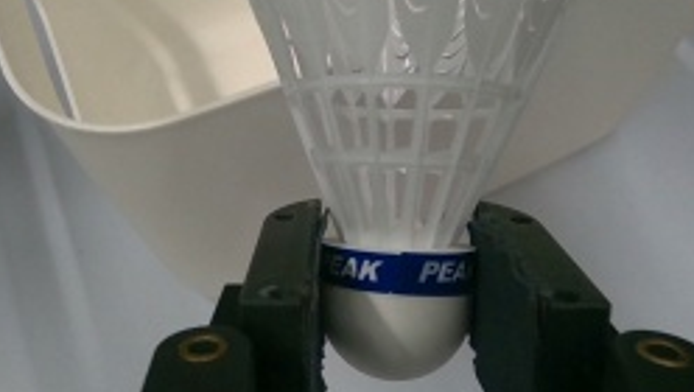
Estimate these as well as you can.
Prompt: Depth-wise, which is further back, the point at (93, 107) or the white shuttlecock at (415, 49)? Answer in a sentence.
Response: The more distant is the point at (93, 107).

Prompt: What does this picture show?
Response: A dark two-jawed gripper is holding a white shuttlecock with a blue band, with a large off-white curved object behind it.

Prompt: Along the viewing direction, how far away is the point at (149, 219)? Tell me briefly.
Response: Around 18.8 cm.

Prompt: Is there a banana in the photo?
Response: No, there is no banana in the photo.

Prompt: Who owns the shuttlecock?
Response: I can't tell from the photo who owns it.

